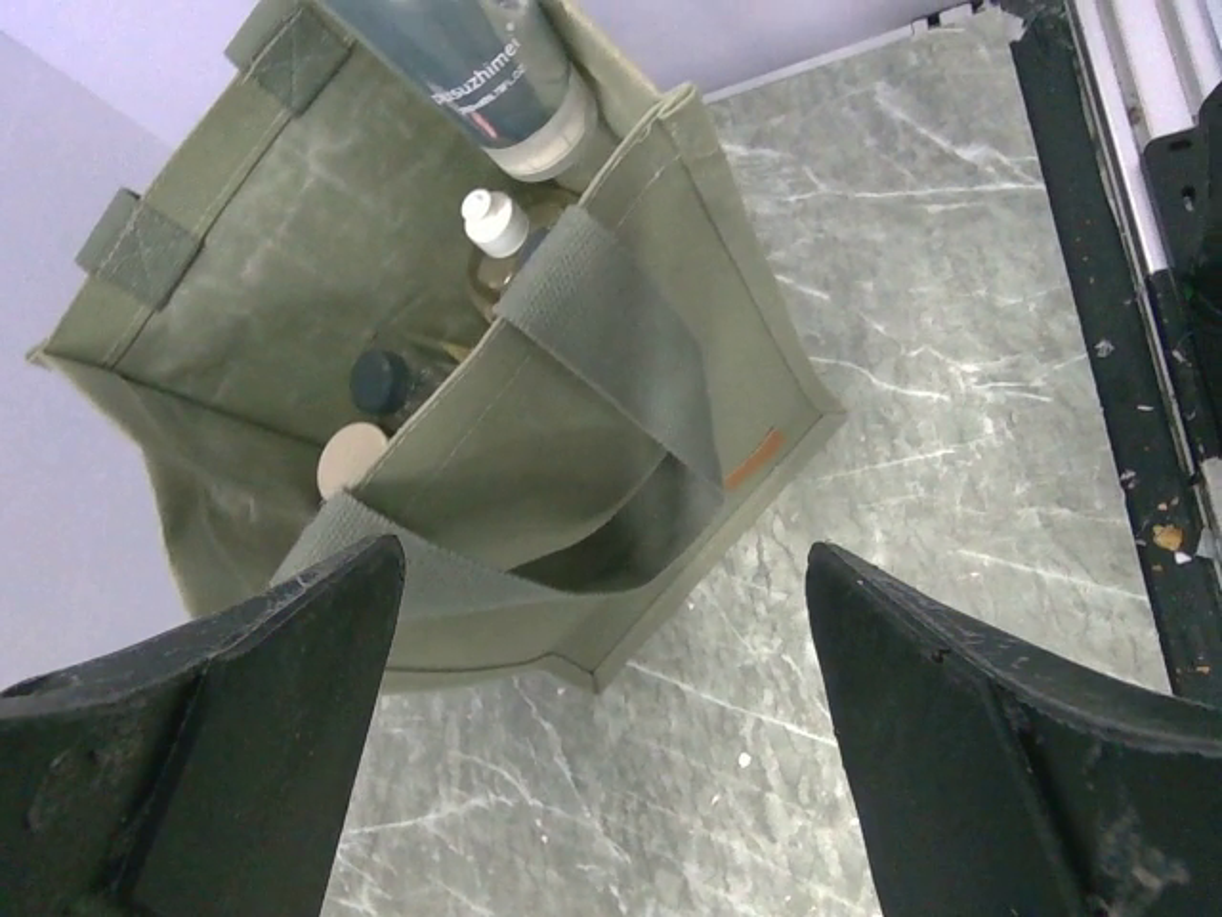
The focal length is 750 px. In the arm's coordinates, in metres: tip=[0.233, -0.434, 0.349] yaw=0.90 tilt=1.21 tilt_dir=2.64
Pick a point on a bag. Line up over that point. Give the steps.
Bag: pixel (638, 402)
Where the gripper would land: (854, 653)
Gap right in the picture ≈ -0.035 m
Gap up in the picture ≈ 0.074 m
Picture right, in the arm's axes = (cos(yaw), sin(yaw)) = (cos(0.90), sin(0.90)) = (0.622, 0.783)
Picture up, in the arm's axes = (-sin(yaw), cos(yaw)) = (-0.783, 0.622)
Move = gap right × picture right + gap up × picture up = -0.035 × (0.622, 0.783) + 0.074 × (-0.783, 0.622) = (-0.080, 0.019) m
Target = tip + move = (0.233, -0.434) + (-0.080, 0.019) = (0.153, -0.415) m
Length of the move = √((-0.080)² + 0.019²) = 0.082 m
Already lined up (within 0.02 m)? 0.082 ≥ 0.02, so no
